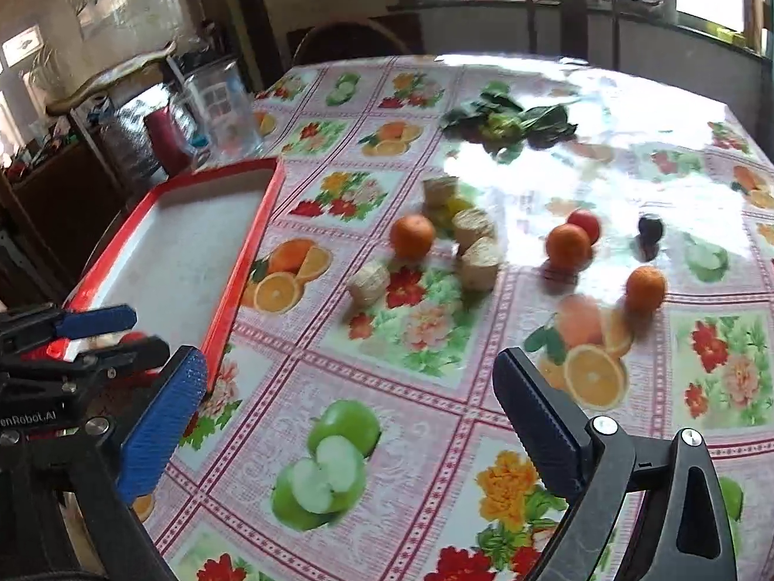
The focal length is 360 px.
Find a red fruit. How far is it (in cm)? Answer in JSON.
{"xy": [580, 217], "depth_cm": 24.8}
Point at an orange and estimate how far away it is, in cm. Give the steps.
Location: (412, 233)
Opposite edges: (389, 236), (435, 236)
Size in pixels = 435 - 389 = 46 px
Real size: about 3.6 cm
Distance from the camera = focal length * real size / size in pixels = 360 * 3.6 / 46 = 28.2 cm
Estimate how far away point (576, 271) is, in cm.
24.1
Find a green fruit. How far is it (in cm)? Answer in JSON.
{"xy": [346, 418], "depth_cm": 20.2}
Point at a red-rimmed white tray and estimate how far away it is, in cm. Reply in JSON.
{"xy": [184, 249], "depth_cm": 37.5}
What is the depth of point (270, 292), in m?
0.299
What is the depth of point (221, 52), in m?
1.500
